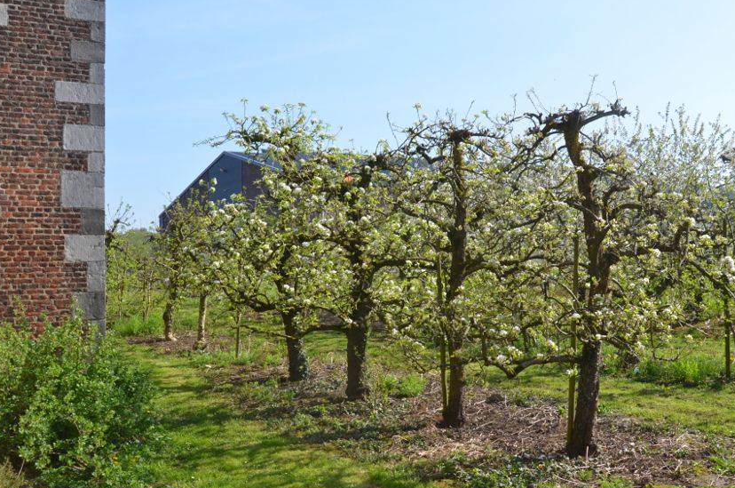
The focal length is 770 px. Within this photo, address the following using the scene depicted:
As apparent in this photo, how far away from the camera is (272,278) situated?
12173 millimetres

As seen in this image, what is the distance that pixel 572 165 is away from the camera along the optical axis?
9.49m

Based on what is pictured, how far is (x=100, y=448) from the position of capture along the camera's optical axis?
9179 mm

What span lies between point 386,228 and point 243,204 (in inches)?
128

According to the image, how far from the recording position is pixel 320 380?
568 inches

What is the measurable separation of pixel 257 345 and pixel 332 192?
834 centimetres

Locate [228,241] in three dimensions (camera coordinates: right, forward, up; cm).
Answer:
(-229, 1296, 5)

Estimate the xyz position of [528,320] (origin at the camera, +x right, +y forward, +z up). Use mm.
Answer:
(2070, 9843, -979)

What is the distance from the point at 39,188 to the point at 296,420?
5.00 meters

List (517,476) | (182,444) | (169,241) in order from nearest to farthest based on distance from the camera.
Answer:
(517,476), (182,444), (169,241)

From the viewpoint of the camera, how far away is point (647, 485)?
840 centimetres

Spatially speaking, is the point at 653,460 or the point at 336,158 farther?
the point at 336,158

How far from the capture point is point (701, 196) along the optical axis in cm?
1434

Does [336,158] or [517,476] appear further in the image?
[336,158]

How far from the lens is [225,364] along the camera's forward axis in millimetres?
17053

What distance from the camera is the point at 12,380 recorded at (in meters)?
9.11

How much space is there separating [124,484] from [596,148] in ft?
21.8

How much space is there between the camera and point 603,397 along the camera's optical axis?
12.9 m

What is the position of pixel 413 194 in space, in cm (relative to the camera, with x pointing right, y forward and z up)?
(65, 1091, 71)

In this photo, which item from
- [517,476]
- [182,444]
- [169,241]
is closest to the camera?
[517,476]

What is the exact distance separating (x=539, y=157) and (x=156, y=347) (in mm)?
13548

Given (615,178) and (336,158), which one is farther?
(336,158)

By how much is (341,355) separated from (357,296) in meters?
5.62
